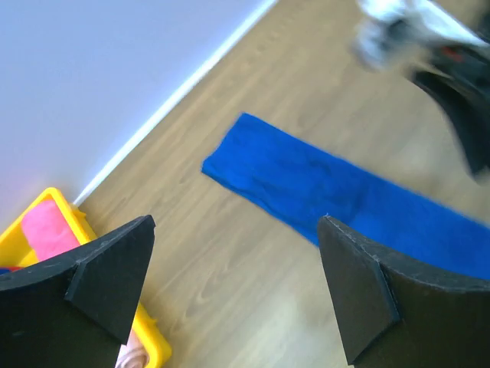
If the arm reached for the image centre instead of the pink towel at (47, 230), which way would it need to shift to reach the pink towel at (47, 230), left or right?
left
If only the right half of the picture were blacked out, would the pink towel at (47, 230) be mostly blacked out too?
no
